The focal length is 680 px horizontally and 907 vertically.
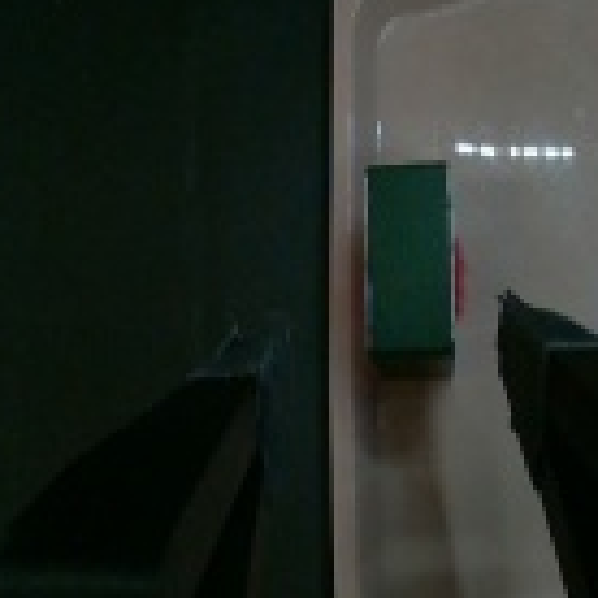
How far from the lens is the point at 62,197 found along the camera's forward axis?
223 mm

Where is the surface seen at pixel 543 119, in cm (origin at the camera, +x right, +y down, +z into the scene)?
(7.4, -4.1, 19.9)

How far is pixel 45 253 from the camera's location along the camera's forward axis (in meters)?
0.22

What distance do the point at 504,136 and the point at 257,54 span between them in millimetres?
82

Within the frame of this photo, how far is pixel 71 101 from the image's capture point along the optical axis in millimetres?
230

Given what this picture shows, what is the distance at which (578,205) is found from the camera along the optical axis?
192 millimetres

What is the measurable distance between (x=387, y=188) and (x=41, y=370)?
11.3cm

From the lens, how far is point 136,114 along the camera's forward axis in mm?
225

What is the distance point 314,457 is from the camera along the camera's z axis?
193 mm

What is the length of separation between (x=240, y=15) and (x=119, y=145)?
0.05 m

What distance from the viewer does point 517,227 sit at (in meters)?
0.20

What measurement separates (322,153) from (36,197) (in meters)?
0.09

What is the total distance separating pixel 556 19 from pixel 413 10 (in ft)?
0.15

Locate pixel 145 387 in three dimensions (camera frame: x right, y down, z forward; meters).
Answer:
(-0.045, 0.019, 0.206)

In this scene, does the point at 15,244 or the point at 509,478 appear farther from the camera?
the point at 15,244

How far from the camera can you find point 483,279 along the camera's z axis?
7.62 inches

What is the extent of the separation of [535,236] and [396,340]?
0.184 ft

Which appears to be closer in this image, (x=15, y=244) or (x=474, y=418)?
(x=474, y=418)

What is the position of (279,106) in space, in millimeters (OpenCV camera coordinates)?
(-6, -46, 216)

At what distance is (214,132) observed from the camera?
21.8cm
